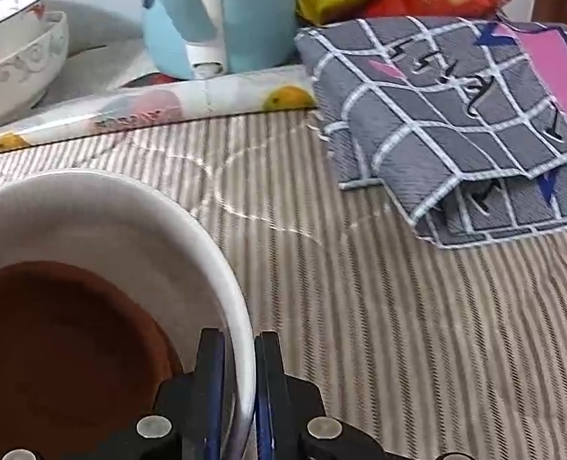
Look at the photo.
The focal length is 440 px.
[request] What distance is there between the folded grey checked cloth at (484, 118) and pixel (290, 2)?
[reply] Approx. 196 mm
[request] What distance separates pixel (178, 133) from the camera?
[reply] Approx. 336 mm
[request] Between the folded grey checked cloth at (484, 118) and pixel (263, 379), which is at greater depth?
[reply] The folded grey checked cloth at (484, 118)
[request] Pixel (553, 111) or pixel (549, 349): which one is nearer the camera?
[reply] Pixel (549, 349)
